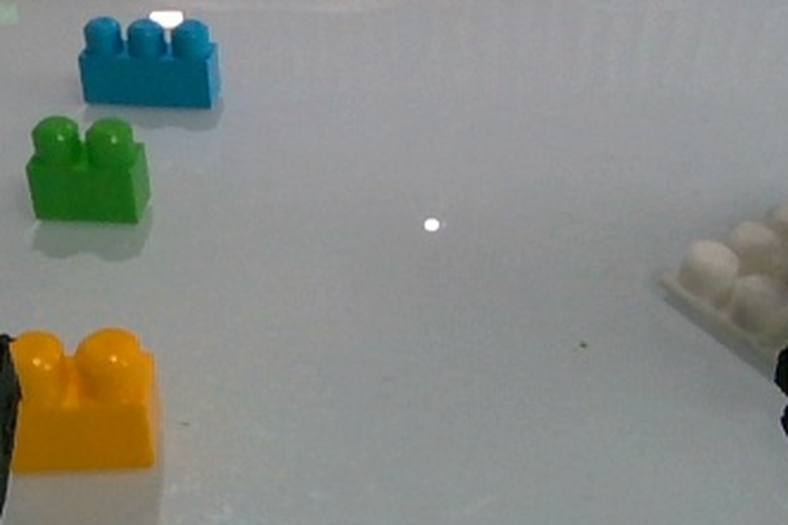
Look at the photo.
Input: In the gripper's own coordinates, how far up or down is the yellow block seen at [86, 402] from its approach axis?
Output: It's 218 mm down.
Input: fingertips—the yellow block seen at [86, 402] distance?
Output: That's about 310 mm.
